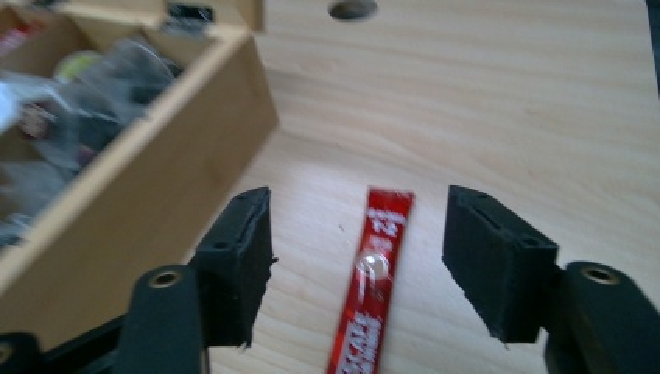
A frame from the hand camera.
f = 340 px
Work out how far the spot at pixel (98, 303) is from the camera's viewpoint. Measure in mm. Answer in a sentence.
From where the picture was taken, the spot at pixel (98, 303) is about 151 millimeters away.

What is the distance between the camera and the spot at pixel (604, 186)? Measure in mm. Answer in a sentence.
The distance from the camera to the spot at pixel (604, 186) is 195 millimeters.

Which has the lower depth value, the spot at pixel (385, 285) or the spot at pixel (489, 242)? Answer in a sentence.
Looking at the spot at pixel (385, 285) and the spot at pixel (489, 242), the camera sits closer to the spot at pixel (489, 242).

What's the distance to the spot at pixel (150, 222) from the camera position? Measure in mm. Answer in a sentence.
Judging by eye, the spot at pixel (150, 222) is 167 millimeters from the camera.

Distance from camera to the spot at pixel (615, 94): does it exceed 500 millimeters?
nope

